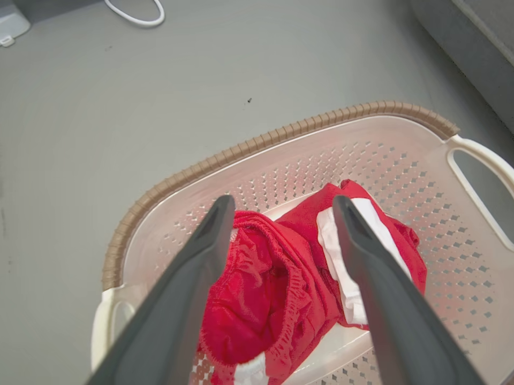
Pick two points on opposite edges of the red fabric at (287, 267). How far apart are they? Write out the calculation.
Real size ≈ 12.8 cm
Edge pixels: (252, 211), (328, 331)
Apparent size = √((328 − 252)² + (331 − 211)²) = 142 px
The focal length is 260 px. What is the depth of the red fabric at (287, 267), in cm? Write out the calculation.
Depth = focal length × real size / apparent size = 260 × 12.8 / 142 = 23.4 cm
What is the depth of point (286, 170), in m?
0.250
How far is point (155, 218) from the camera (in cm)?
19.1
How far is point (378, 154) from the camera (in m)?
0.269
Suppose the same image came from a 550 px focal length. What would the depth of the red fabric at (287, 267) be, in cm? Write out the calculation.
Depth = focal length × real size / apparent size = 550 × 12.8 / 142 = 49.6 cm
